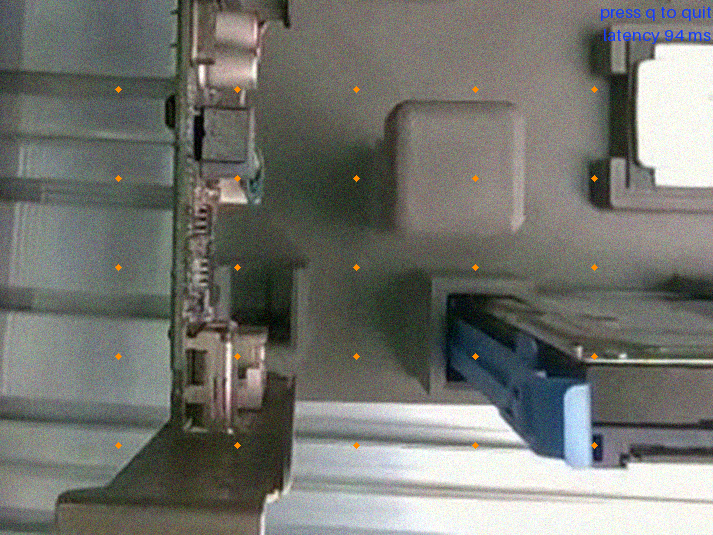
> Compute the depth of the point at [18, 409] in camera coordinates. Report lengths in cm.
The depth is 33.8 cm.
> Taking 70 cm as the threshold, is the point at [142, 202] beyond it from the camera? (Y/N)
N.
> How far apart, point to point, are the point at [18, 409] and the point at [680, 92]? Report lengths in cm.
25.9 cm
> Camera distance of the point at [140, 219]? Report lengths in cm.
Approximately 33.9 cm.
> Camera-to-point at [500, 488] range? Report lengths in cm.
Approximately 35.6 cm.
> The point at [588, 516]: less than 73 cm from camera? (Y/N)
Y.
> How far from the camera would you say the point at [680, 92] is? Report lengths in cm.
33.1 cm from the camera.
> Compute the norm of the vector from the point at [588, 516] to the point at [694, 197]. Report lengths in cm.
About 12.1 cm.
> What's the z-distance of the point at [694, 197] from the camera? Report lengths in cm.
33.8 cm.
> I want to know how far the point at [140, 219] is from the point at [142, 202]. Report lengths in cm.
Looks like 0.6 cm.
